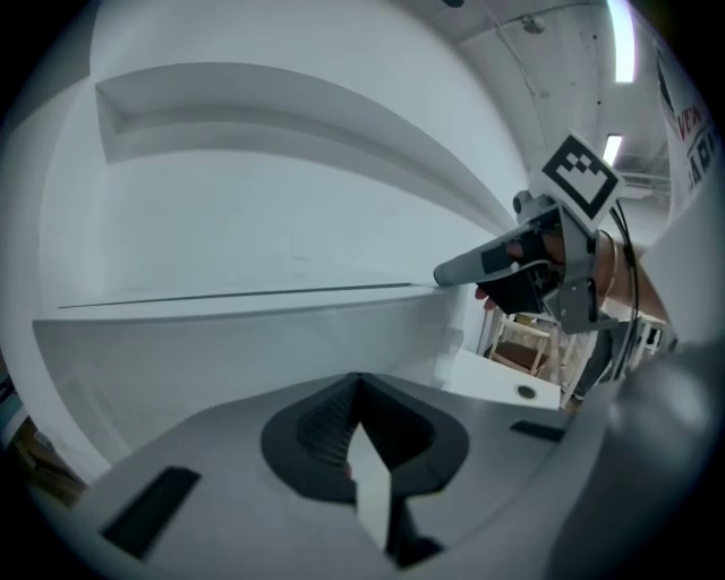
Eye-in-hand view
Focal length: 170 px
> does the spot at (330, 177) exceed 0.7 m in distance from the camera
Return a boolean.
false
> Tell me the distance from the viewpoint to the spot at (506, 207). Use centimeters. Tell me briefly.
From the viewpoint of this photo, the spot at (506, 207) is 103.7 cm away.
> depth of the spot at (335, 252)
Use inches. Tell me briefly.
In camera coordinates, the spot at (335, 252) has a depth of 20.2 in.
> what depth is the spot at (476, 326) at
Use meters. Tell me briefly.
From where the picture was taken, the spot at (476, 326) is about 1.404 m away.
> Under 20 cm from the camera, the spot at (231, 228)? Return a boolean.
false
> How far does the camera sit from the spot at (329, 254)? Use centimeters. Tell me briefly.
The spot at (329, 254) is at a depth of 50.2 cm.
